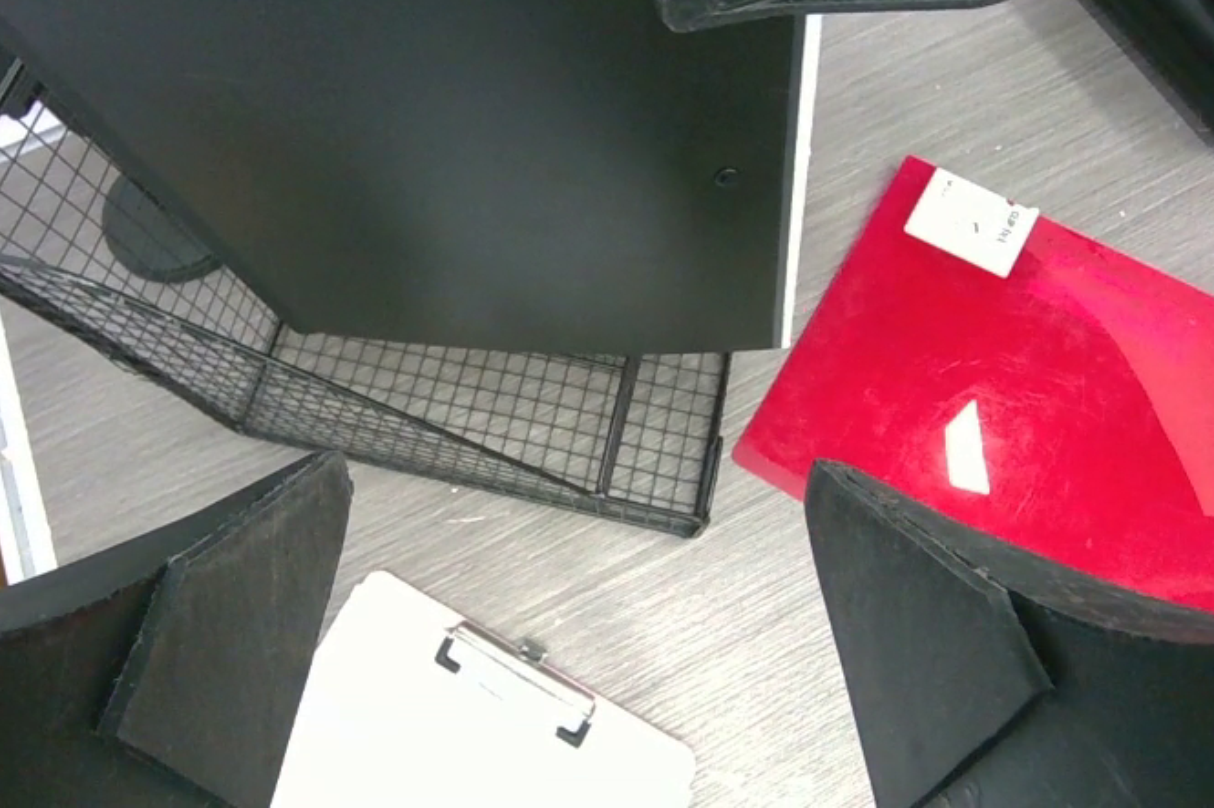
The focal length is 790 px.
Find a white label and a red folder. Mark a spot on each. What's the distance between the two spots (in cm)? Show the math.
White label: at (966, 219), depth ≈ 52.3 cm
Red folder: at (1074, 402), depth ≈ 48.4 cm
Offset across the image ≈ 13.0 cm
Depth offset = 52.3 - 48.4 = 3.9 cm
Straight-line distance = sqrt(offset across the image^2 + depth offset^2) = sqrt(13.0^2 + 3.9^2) = 13.6 cm
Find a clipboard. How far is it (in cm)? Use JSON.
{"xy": [440, 717], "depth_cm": 43.9}
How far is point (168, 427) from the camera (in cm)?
51.4
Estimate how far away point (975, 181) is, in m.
0.545
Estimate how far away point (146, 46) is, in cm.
24.7
